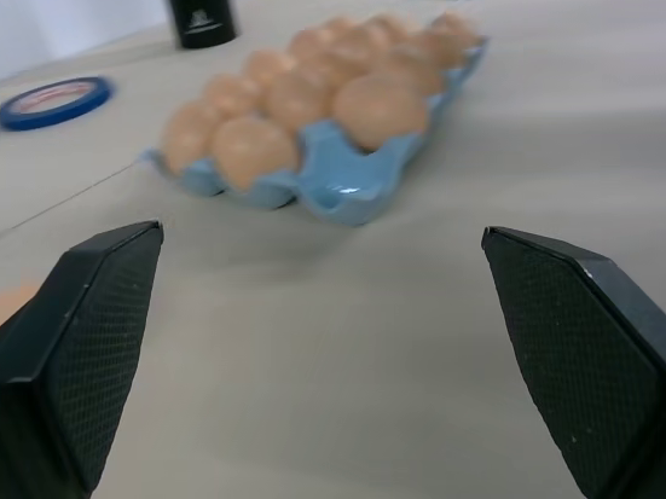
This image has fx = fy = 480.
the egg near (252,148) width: 4.0 centimeters
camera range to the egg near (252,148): 23.0 centimeters
